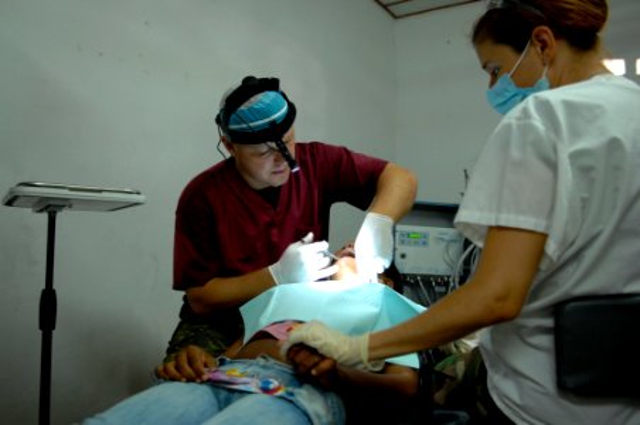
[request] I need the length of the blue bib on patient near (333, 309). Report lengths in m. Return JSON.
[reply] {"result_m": 0.39}
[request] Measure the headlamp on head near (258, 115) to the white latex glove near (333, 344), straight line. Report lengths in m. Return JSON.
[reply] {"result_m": 0.61}
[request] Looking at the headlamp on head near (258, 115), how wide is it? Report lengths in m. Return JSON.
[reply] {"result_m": 0.16}
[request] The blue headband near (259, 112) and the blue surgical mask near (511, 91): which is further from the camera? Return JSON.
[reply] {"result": "blue headband"}
